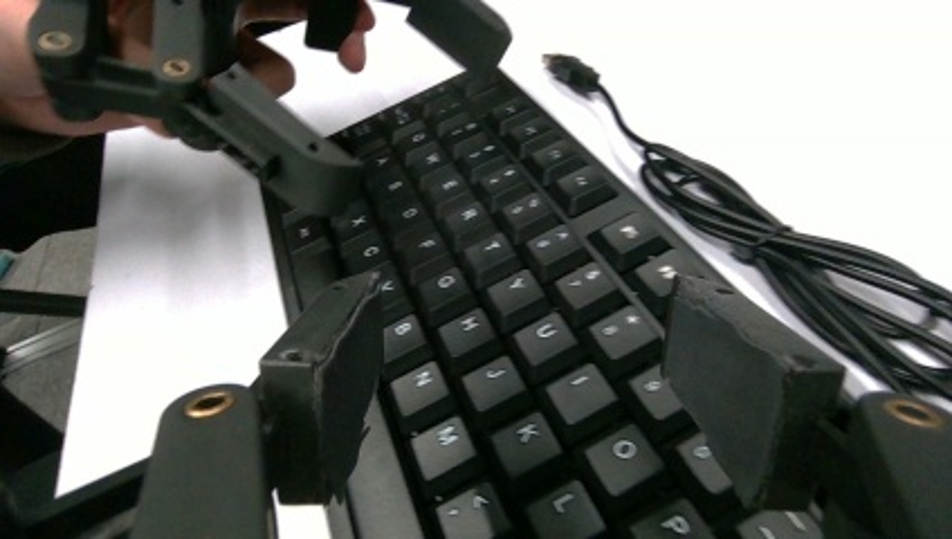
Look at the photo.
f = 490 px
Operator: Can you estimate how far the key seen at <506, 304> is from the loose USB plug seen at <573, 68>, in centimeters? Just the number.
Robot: 14.7
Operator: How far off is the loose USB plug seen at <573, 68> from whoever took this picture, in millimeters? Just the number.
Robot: 239
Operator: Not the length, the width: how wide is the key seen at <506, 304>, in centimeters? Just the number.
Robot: 1.5
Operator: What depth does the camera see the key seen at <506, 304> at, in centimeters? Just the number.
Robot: 14.9
